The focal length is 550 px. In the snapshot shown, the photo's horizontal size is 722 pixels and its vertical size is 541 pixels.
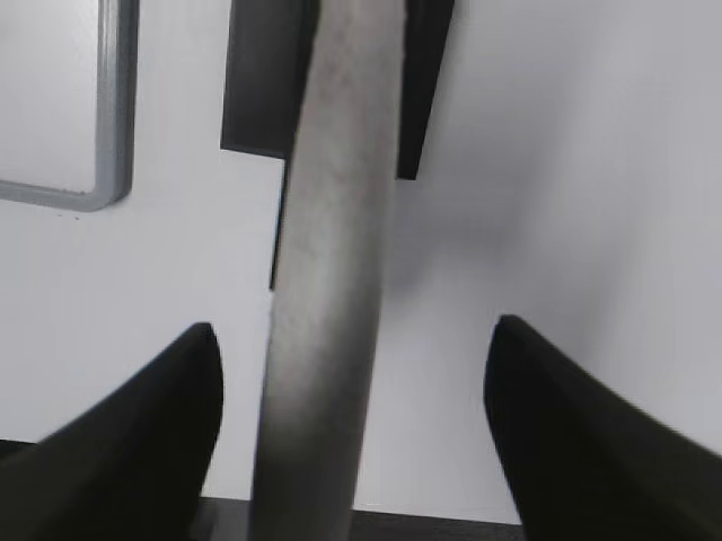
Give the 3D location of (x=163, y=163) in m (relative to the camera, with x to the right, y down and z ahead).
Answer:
(-0.079, -0.034, 0.219)

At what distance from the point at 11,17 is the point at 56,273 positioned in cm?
10.0

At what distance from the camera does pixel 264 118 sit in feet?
0.694

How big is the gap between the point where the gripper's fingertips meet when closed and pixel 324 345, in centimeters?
3.9

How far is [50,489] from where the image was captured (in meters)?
0.063

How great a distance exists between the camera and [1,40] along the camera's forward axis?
193 mm

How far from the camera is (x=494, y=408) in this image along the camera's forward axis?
0.117 metres

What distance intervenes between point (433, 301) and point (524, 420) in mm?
152

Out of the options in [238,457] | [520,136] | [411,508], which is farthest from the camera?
[411,508]

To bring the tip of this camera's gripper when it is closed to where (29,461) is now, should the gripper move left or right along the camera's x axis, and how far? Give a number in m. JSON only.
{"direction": "left", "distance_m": 0.041}

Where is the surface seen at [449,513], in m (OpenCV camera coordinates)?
(0.048, 0.146, 0.307)

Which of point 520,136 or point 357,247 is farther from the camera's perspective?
point 520,136

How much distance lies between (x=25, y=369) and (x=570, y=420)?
25.2 centimetres

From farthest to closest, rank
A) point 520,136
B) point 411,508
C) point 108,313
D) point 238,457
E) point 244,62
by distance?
point 411,508, point 238,457, point 108,313, point 520,136, point 244,62

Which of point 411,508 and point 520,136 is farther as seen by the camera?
point 411,508

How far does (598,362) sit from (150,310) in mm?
212

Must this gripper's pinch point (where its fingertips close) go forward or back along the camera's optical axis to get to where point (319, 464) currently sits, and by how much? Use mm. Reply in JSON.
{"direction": "back", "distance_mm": 32}

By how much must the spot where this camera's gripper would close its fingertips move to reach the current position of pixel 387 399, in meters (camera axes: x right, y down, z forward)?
(0.013, 0.049, 0.152)

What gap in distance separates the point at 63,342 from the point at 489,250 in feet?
0.633

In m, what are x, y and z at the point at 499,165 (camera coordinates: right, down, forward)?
(0.056, -0.035, 0.228)

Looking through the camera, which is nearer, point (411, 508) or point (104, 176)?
point (104, 176)

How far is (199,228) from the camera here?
0.757ft

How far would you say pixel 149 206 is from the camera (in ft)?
0.741

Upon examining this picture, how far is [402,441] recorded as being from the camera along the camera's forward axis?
285mm

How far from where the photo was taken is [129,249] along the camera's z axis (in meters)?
0.233

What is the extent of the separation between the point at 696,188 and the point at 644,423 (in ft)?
0.635

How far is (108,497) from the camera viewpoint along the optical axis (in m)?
0.067
